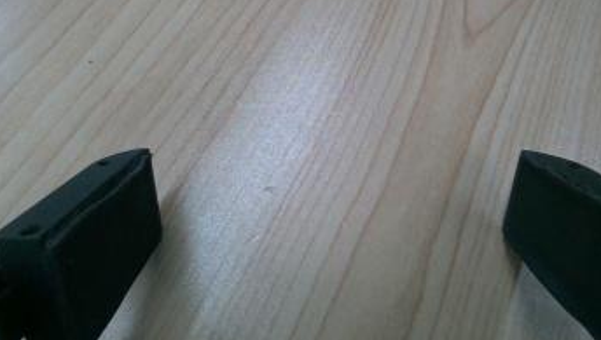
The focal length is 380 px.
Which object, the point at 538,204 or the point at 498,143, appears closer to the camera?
the point at 538,204

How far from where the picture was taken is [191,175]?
10.5 cm

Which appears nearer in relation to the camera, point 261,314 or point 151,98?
point 261,314

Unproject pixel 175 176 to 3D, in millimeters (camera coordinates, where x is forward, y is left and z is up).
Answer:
(104, 34, -2)

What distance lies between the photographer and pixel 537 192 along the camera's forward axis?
0.078 metres

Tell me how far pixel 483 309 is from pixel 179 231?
0.256 ft

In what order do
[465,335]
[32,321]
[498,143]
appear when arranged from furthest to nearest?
1. [498,143]
2. [465,335]
3. [32,321]

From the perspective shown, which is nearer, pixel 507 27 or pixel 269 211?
pixel 269 211

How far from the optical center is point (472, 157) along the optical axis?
0.107 m

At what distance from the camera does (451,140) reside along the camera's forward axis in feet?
0.357

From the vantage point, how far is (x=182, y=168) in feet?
0.346

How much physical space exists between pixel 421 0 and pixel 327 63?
0.044 meters

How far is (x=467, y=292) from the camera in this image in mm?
92

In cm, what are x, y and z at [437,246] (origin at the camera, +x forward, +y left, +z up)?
(9.7, -3.5, -2.0)

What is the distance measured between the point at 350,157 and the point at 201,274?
5.0cm

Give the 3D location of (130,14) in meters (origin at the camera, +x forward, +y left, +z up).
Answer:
(0.128, 0.057, 0.052)

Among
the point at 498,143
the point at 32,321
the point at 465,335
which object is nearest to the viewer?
the point at 32,321

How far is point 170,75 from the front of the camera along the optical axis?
0.118 meters

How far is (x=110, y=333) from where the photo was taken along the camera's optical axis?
0.089 meters

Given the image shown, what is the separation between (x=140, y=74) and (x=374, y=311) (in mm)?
97

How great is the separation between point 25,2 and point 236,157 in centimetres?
9.6

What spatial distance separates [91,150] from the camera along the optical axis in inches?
4.24

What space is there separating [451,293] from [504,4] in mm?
102
